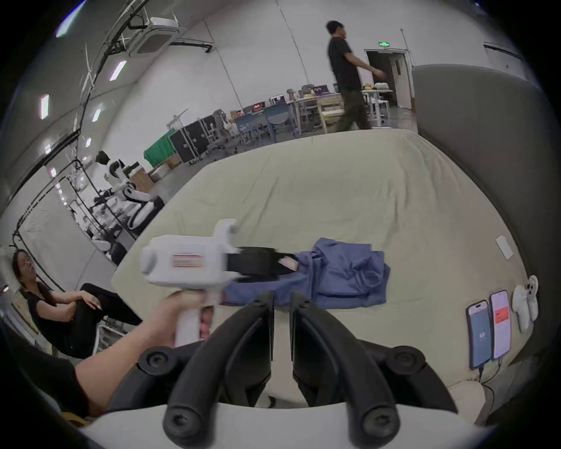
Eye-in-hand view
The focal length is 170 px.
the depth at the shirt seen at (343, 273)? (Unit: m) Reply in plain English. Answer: Its depth is about 0.327 m.
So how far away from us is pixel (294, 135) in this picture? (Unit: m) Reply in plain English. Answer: 3.347 m, roughly.
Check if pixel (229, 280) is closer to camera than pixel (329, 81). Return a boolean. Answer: true
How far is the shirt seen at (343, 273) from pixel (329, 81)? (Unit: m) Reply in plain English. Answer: Somewhere around 6.021 m.
